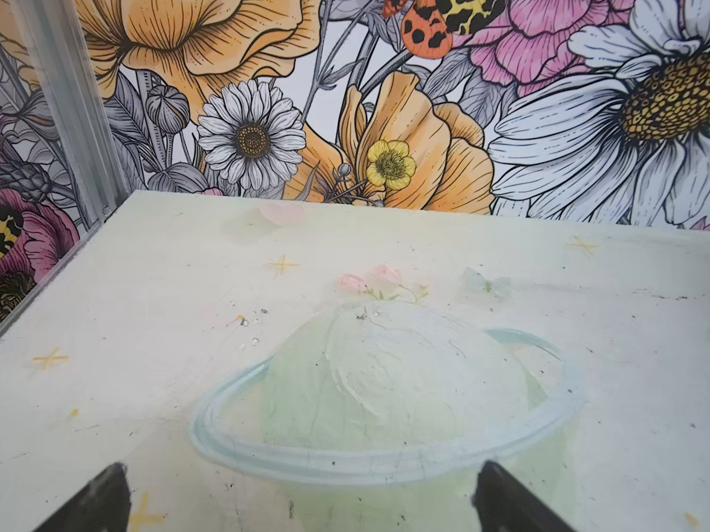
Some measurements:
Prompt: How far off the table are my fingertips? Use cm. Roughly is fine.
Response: 11

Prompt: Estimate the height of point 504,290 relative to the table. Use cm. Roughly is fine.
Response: 0

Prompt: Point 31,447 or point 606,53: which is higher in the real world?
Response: point 606,53

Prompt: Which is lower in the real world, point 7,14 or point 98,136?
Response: point 98,136

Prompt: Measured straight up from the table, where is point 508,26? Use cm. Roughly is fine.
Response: 18

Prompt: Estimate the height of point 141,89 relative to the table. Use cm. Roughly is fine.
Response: 11

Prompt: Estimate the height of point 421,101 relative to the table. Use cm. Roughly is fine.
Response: 11

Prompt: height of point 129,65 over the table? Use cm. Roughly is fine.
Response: 13

